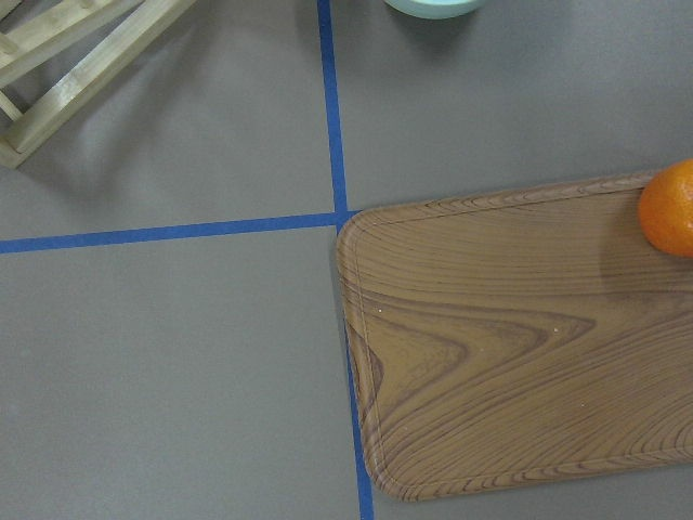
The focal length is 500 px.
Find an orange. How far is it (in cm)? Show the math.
Position in the image: (665, 208)
Edges: (665, 169), (665, 251)
Size in the image = 251 - 169 = 82 px
True size: about 5.8 cm
Depth = focal length * true size / size in the image = 500 * 5.8 / 82 = 35.4 cm
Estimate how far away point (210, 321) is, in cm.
39.0
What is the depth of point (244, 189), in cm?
39.7
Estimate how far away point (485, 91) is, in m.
0.400
